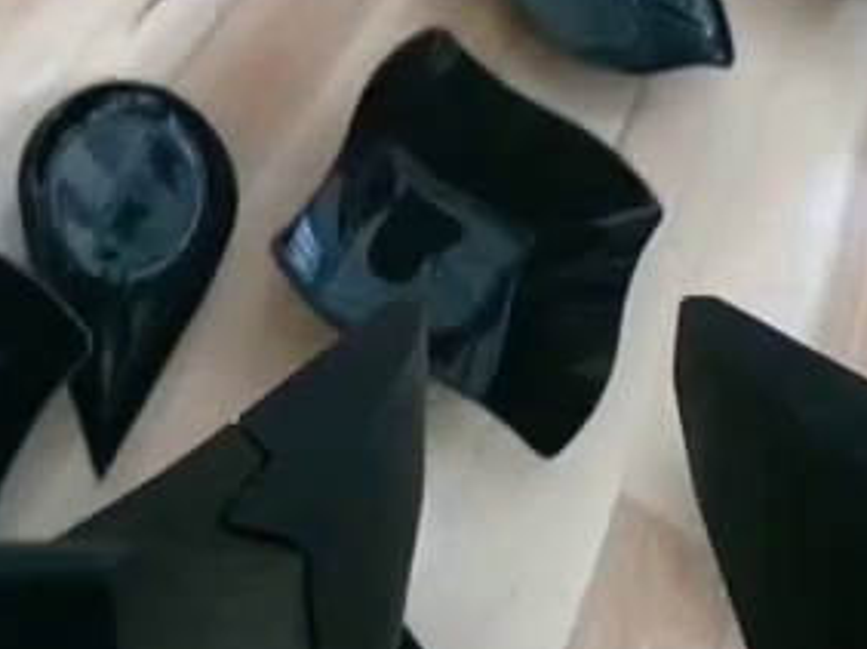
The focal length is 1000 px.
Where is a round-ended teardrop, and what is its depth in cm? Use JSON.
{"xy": [121, 198], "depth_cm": 23.3}
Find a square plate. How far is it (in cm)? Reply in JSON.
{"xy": [468, 229], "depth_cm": 27.6}
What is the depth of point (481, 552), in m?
0.249
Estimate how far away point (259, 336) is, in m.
0.243
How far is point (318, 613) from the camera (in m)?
0.060
